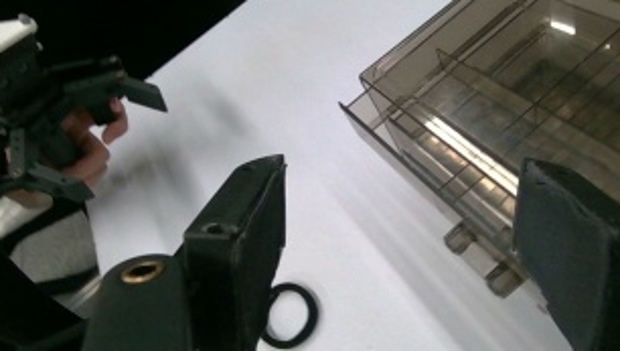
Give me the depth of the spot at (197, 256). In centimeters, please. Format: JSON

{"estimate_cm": 7.2}

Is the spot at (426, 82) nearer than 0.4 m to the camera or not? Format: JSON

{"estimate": true}

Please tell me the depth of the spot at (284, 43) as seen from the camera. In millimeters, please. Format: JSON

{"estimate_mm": 497}

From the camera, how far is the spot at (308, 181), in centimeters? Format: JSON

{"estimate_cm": 36.7}

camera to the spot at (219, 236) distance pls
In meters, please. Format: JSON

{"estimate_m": 0.071}

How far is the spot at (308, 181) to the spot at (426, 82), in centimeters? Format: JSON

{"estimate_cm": 14.7}

